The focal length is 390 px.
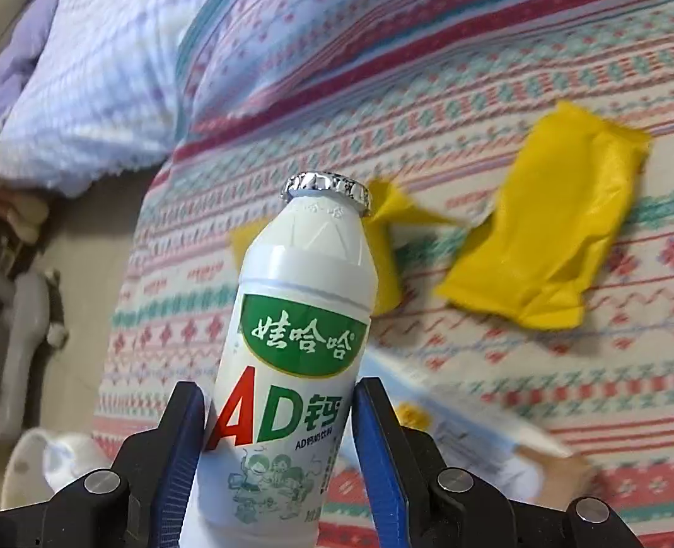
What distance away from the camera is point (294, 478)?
98 millimetres

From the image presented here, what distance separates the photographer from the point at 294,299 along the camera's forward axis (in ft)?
0.33

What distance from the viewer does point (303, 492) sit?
100 mm

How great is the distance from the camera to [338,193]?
0.361 ft

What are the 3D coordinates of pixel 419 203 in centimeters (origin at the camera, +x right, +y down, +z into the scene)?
(4.7, -3.9, 22.8)

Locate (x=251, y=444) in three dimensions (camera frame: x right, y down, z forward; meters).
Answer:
(-0.020, 0.042, 0.096)

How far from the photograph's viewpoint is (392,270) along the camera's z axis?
0.669 feet

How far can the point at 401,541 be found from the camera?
2.56 inches

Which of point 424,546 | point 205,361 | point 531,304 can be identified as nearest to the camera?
point 424,546

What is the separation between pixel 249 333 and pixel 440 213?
0.488ft

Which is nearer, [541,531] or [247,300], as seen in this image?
[541,531]

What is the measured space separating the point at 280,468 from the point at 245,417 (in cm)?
1.6

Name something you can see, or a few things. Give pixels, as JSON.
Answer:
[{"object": "yellow wrapper", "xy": [550, 226]}]

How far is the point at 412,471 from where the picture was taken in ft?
0.26

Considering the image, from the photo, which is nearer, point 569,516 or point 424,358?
point 569,516

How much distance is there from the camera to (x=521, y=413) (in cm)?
16.6

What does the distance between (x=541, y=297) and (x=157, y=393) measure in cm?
25.2
